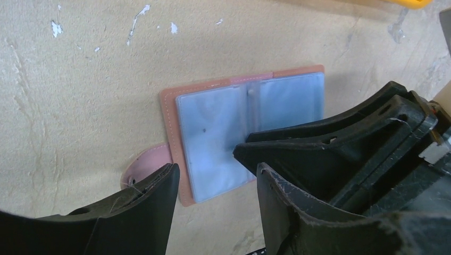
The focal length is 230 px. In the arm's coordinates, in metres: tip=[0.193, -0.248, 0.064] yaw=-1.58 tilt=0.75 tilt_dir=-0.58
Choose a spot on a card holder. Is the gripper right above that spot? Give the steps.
Card holder: pixel (226, 112)
Where the gripper would land: (192, 147)
Error right in the picture ≈ 0.030 m
Error up in the picture ≈ 0.028 m
Picture right, in the arm's axes = (cos(yaw), sin(yaw)) = (cos(-1.58), sin(-1.58)) = (-0.009, -1.000)
Picture up, in the arm's axes = (-sin(yaw), cos(yaw)) = (1.000, -0.009)
Move = error right * picture right + error up * picture up = 0.030 * (-0.009, -1.000) + 0.028 * (1.000, -0.009) = (0.028, -0.030) m
New position = tip + move = (0.193, -0.248) + (0.028, -0.030) = (0.221, -0.278) m
Length of the move = sqrt(0.028^2 + (-0.030)^2) = 0.041 m
Lined up (within 0.02 m)? 0.041 >= 0.02, so no
